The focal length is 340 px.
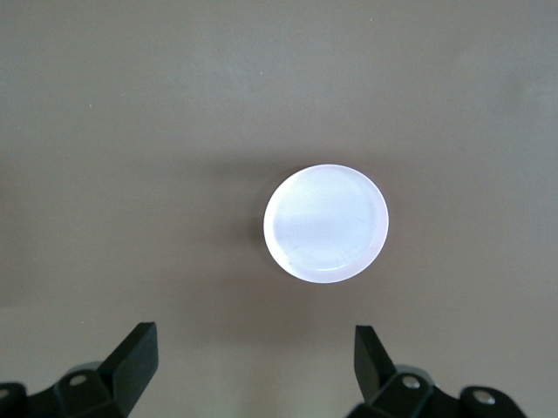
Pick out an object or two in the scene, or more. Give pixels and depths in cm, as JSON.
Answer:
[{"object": "pink plate", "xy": [325, 223], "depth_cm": 51.4}]

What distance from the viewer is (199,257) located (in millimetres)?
530

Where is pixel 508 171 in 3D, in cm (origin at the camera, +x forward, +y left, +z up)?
(50.1, -34.1, 5.8)

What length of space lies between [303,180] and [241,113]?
0.425 feet

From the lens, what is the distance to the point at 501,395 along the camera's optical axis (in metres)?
0.096

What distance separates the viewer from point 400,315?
566mm

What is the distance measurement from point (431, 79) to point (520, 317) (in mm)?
430

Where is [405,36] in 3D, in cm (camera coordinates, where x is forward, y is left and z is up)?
(44.8, -16.7, 23.4)

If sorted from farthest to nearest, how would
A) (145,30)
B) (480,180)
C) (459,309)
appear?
1. (459,309)
2. (480,180)
3. (145,30)

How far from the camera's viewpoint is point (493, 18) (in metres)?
0.444

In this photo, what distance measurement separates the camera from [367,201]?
50.2 centimetres

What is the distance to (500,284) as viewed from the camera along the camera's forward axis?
552 millimetres

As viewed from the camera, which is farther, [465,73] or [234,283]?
[234,283]

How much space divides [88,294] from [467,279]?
620 millimetres

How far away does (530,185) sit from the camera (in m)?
0.507

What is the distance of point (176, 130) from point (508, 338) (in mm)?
649

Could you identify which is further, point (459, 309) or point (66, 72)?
point (459, 309)

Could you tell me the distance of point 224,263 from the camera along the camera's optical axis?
0.534 meters
